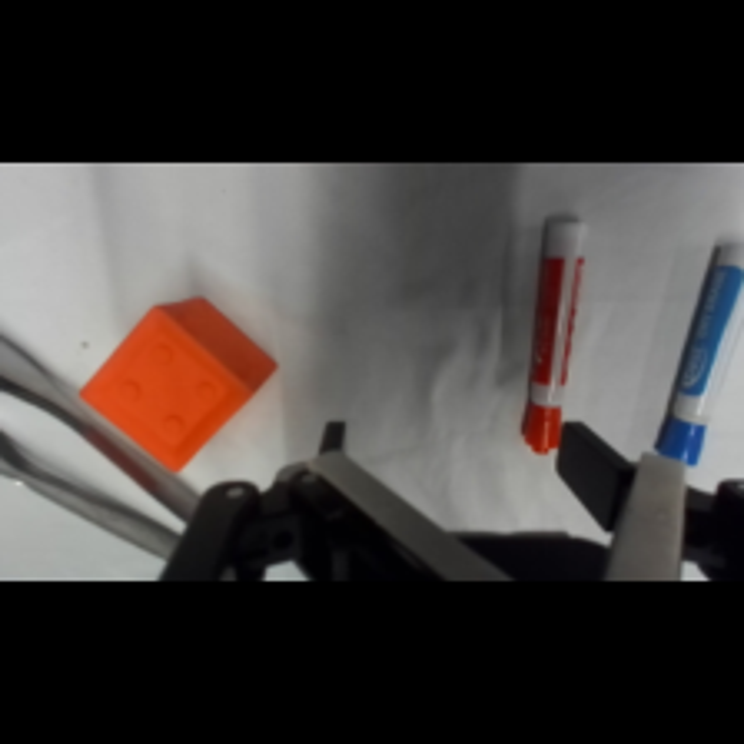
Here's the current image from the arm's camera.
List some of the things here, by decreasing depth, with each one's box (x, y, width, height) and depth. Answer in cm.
metal tongs: [0, 335, 199, 223]; 22.6 cm
blue marker: [658, 242, 86, 223]; 22.0 cm
red marker: [521, 216, 64, 239]; 20.9 cm
orange block: [80, 299, 196, 173]; 18.0 cm

